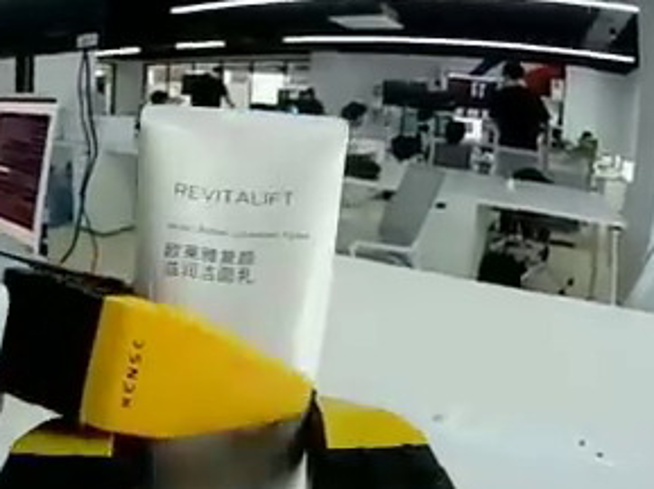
(1) The surface at (505, 429) — depth? Report lengths in millimeters. Number only.
Solution: 563
(2) Distance, the surface at (354, 202) to the surface at (505, 429)? Report lengths in millimeters. Number only.
Solution: 2445
(3) Now find how far the surface at (551, 263) is from the surface at (1, 451). Report lengths in millimeters. Number only.
Solution: 3885
(4) Does the surface at (548, 263) lie farther from the camera than the surface at (354, 202)?
Solution: yes
(5) Distance of the surface at (551, 263) from the lens? Report lengths in millimeters. Number only.
Solution: 3613
(6) I'd like the distance from the camera to the surface at (1, 451). Report lengths in millimeters. Number only.
Solution: 396
